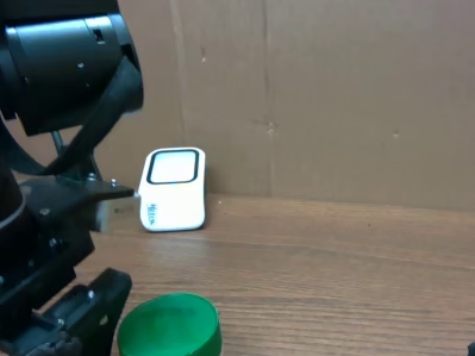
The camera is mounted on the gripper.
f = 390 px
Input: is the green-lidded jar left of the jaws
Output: Yes
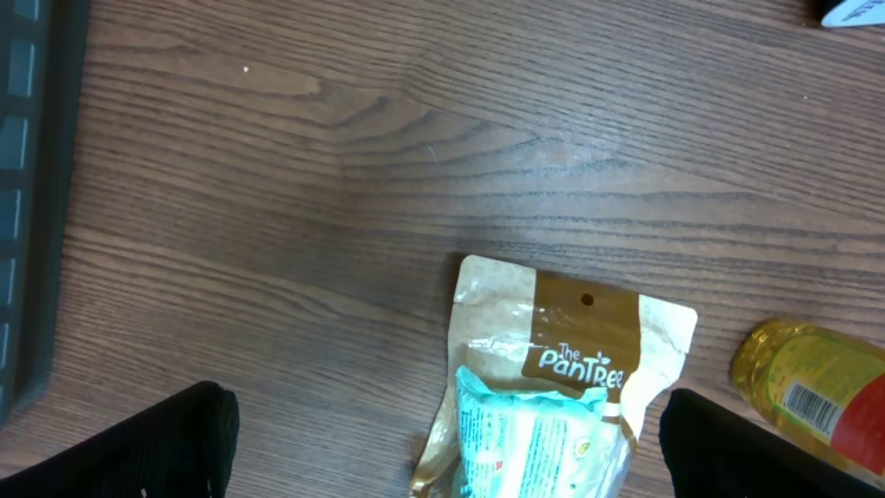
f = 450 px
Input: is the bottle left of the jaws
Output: No
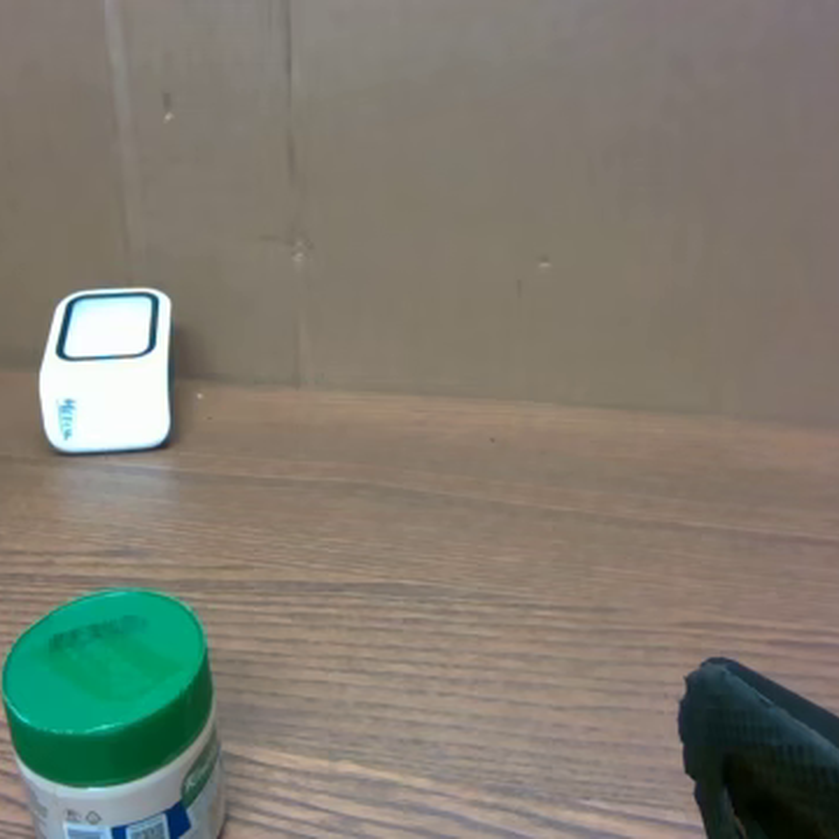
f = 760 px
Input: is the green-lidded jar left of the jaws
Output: Yes
